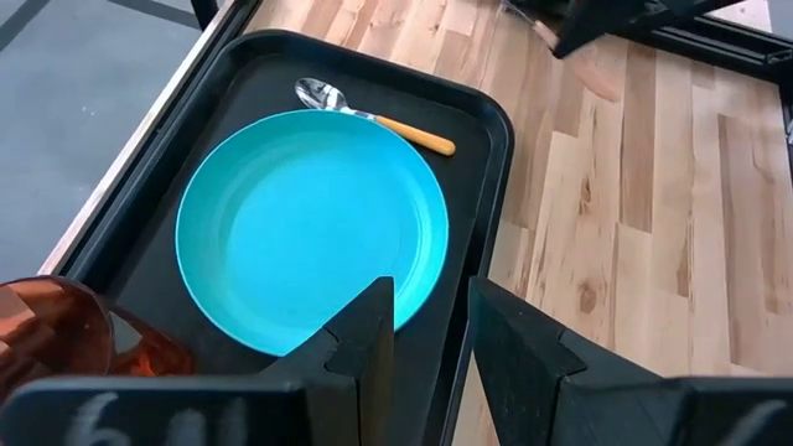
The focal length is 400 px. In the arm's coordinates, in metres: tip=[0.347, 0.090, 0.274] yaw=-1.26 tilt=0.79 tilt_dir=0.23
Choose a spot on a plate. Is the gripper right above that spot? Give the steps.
Plate: pixel (312, 216)
Spot straight below the gripper: (385, 380)
Gap right in the picture ≈ -0.078 m
Gap up in the picture ≈ 0.157 m
Picture right, in the arm's axes = (cos(yaw), sin(yaw)) = (cos(-1.26), sin(-1.26)) = (0.306, -0.952)
Picture up, in the arm's axes = (-sin(yaw), cos(yaw)) = (0.952, 0.306)
Move = gap right × picture right + gap up × picture up = -0.078 × (0.306, -0.952) + 0.157 × (0.952, 0.306) = (0.126, 0.122) m
New position = tip + move = (0.347, 0.090) + (0.126, 0.122) = (0.473, 0.212) m
Distance to move = √(0.126² + 0.122²) = 0.175 m
Lined up (within 0.02 m)? 0.175 ≥ 0.02, so no
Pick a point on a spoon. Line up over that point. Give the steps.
Spoon: pixel (320, 94)
Spot straight below the gripper: (385, 380)
Gap right in the picture ≈ -0.081 m
Gap up in the picture ≈ 0.303 m
Picture right, in the arm's axes = (cos(yaw), sin(yaw)) = (cos(-1.26), sin(-1.26)) = (0.306, -0.952)
Picture up, in the arm's axes = (-sin(yaw), cos(yaw)) = (0.952, 0.306)
Move = gap right × picture right + gap up × picture up = -0.081 × (0.306, -0.952) + 0.303 × (0.952, 0.306) = (0.264, 0.170) m
New position = tip + move = (0.347, 0.090) + (0.264, 0.170) = (0.611, 0.260) m
Distance to move = √(0.264² + 0.170²) = 0.314 m
Lined up before moving (within 0.02 m)? 0.314 ≥ 0.02, so no
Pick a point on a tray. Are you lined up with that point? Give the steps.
Tray: pixel (122, 260)
Spot straight below the gripper: (385, 380)
Gap right in the picture ≈ -0.250 m
Gap up in the picture ≈ 0.101 m
Picture right, in the arm's axes = (cos(yaw), sin(yaw)) = (cos(-1.26), sin(-1.26)) = (0.306, -0.952)
Picture up, in the arm's axes = (-sin(yaw), cos(yaw)) = (0.952, 0.306)
Move = gap right × picture right + gap up × picture up = -0.250 × (0.306, -0.952) + 0.101 × (0.952, 0.306) = (0.020, 0.269) m
New position = tip + move = (0.347, 0.090) + (0.020, 0.269) = (0.367, 0.359) m
Distance to move = √(0.020² + 0.269²) = 0.270 m
Lined up (within 0.02 m)? 0.270 ≥ 0.02, so no
